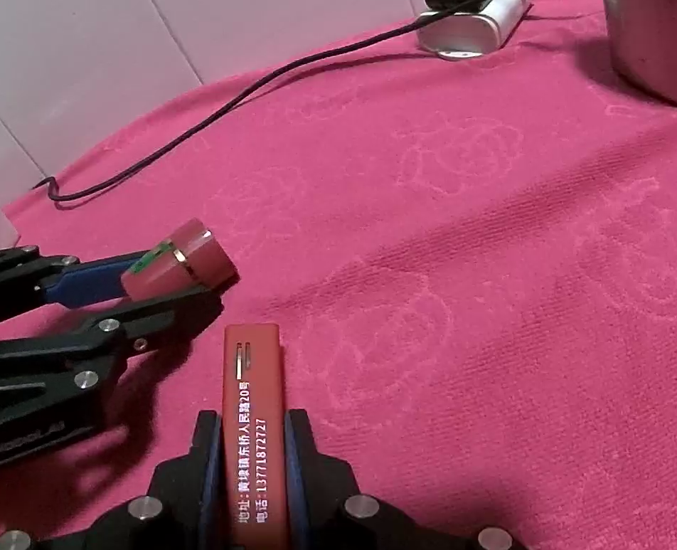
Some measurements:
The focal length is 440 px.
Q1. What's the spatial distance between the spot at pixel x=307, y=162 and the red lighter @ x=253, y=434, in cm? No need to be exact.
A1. about 15 centimetres

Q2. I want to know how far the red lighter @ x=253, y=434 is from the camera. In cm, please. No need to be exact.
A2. about 11 centimetres

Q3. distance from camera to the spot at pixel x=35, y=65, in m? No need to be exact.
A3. about 0.29 metres

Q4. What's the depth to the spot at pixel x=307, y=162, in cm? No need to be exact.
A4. about 22 centimetres

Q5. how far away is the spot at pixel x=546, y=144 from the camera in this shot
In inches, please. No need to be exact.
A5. about 7 inches

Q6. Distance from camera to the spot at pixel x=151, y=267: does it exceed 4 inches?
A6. yes

